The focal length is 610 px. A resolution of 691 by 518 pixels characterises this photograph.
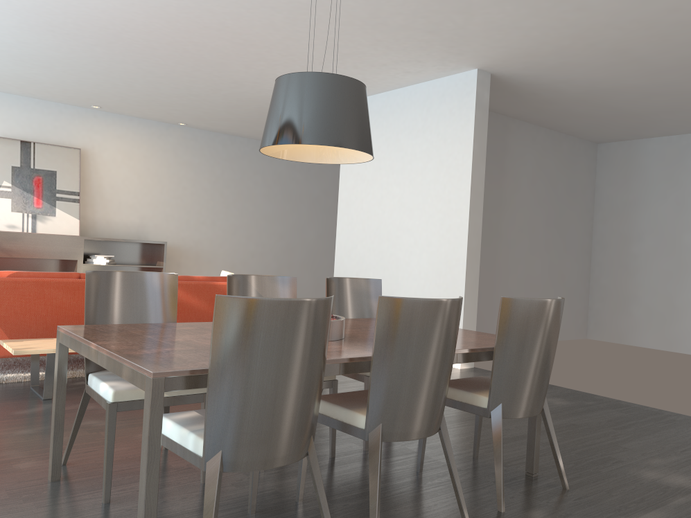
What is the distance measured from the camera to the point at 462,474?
3.25 metres

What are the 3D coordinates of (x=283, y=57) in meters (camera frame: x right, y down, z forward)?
(-0.65, -2.11, 6.42)

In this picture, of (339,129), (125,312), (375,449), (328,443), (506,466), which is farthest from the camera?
(328,443)

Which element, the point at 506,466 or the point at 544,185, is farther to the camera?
the point at 544,185

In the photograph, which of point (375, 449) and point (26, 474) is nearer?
point (375, 449)

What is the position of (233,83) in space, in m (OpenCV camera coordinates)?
(-1.37, -2.16, 7.53)

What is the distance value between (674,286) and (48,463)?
8.55m

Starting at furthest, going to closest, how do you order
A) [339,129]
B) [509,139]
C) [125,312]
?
[509,139], [125,312], [339,129]

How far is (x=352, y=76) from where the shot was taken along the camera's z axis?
6951 millimetres

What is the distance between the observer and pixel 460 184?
21.4 feet

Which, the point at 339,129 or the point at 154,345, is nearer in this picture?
the point at 154,345

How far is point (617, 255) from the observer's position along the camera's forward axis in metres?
9.56

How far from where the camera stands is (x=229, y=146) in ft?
36.0

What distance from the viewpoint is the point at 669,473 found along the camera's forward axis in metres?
3.46

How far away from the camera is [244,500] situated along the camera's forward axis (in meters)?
2.75

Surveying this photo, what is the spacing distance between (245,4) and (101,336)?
3.47 meters

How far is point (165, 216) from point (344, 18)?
6.03 m

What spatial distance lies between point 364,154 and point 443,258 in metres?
3.67

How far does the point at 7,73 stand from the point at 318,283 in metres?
6.59

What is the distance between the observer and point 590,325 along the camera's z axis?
9.86 meters

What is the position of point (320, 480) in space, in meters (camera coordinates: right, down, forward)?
(-0.09, 0.80, 2.22)

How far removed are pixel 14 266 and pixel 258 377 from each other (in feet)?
25.0

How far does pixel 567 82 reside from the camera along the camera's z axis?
21.9 ft
